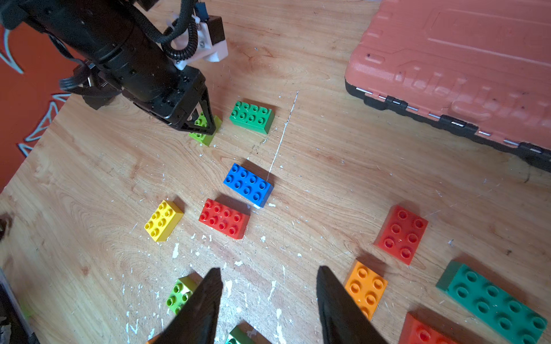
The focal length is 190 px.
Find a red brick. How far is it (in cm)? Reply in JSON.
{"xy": [223, 219], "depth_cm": 26.0}
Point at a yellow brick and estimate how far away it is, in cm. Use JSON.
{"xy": [164, 220], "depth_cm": 28.5}
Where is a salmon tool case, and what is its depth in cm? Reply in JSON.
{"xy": [463, 59], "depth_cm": 19.8}
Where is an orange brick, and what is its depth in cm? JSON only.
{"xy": [365, 286], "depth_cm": 19.8}
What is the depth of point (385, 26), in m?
0.234
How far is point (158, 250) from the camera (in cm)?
29.5
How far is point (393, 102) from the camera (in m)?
0.233
